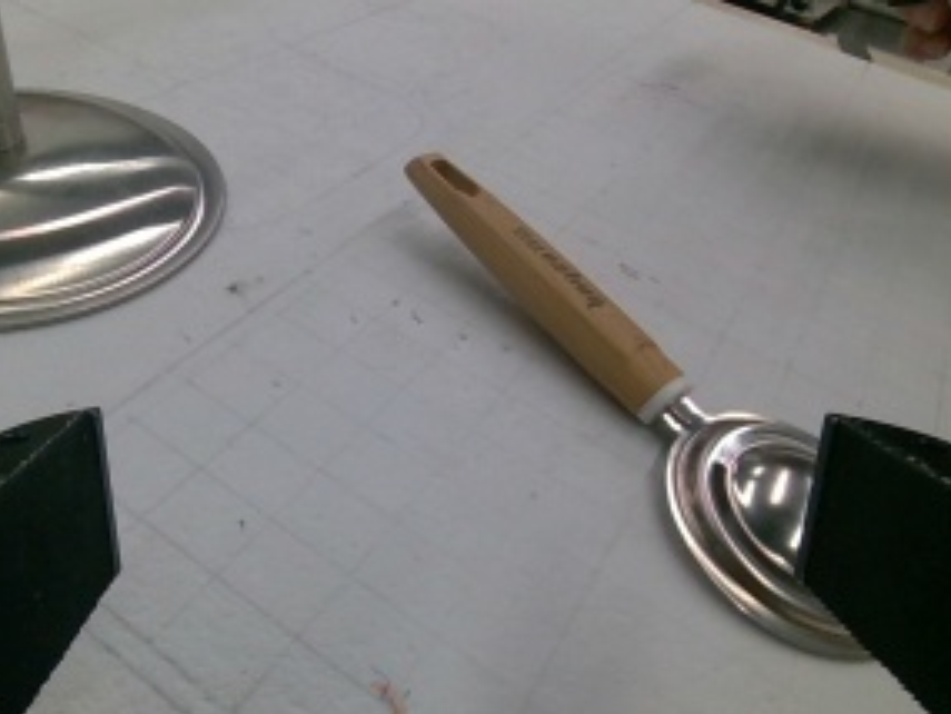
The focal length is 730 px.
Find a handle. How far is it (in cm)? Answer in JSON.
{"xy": [588, 325], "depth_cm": 21.9}
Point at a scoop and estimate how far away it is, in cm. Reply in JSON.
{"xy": [739, 468], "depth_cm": 20.0}
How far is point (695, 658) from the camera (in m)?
0.165
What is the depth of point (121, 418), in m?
0.187
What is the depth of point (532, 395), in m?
0.221
